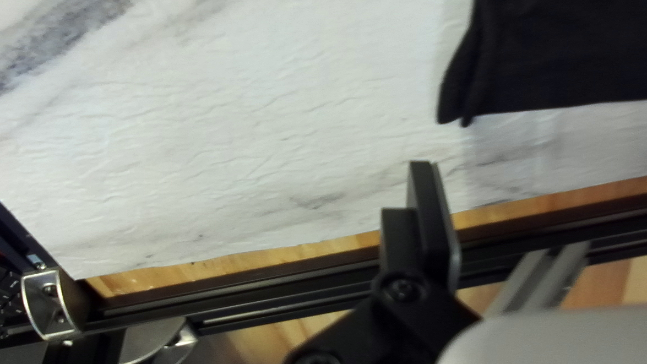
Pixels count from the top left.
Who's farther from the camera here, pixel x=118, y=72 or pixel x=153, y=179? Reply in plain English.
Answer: Farther: pixel x=153, y=179
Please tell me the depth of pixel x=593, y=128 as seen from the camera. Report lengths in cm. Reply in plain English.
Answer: Maybe 22.1 cm.
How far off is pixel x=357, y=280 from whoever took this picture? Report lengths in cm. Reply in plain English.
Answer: Around 27.3 cm.
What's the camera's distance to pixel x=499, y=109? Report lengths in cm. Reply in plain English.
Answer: It's 21.0 cm away.
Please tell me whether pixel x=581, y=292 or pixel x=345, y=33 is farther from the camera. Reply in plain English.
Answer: Farther: pixel x=581, y=292
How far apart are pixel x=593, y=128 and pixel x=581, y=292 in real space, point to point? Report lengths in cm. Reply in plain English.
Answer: roughly 13.1 cm
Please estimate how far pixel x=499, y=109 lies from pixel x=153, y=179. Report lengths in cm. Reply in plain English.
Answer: I get 13.5 cm.
